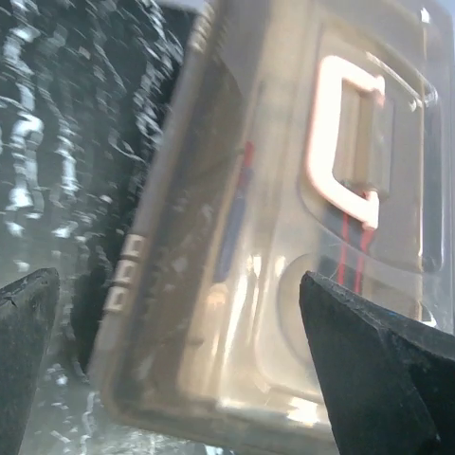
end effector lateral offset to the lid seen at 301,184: right: 7.1 centimetres
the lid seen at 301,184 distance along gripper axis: 9.3 centimetres
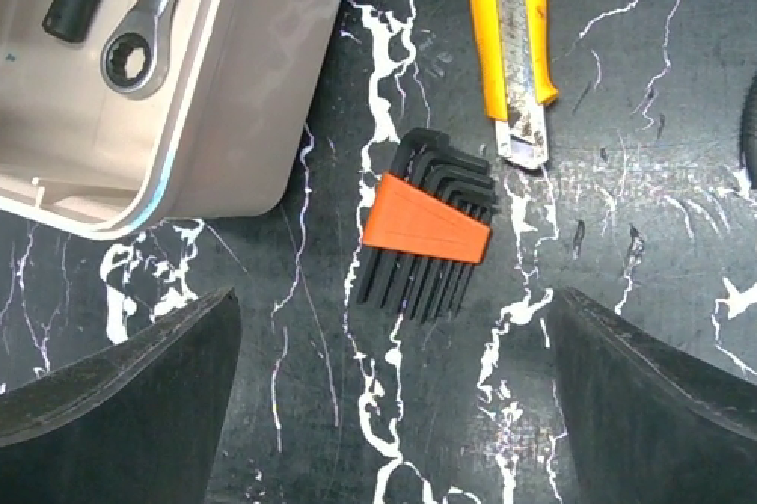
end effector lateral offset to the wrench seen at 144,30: left: 11.1 centimetres
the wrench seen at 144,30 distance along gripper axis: 18.4 centimetres
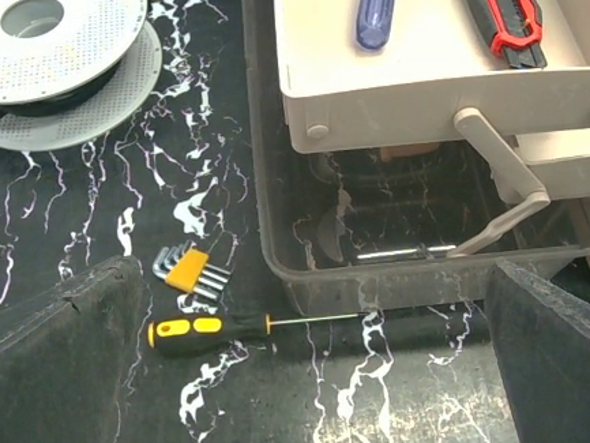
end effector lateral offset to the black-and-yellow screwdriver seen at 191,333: left: 8.6 centimetres
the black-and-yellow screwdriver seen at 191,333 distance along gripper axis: 10.8 centimetres
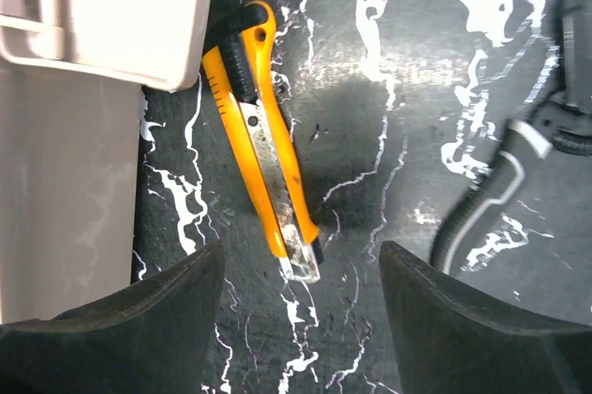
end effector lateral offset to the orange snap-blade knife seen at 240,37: left: 2.2 centimetres
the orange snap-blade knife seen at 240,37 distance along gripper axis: 8.5 centimetres
